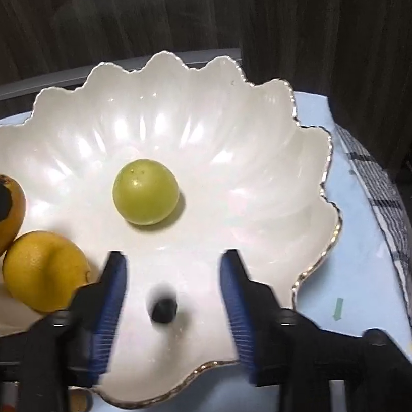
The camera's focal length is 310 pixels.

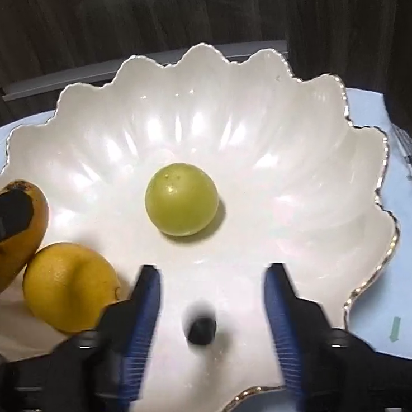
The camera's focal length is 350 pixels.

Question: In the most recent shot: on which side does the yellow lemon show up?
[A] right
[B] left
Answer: B

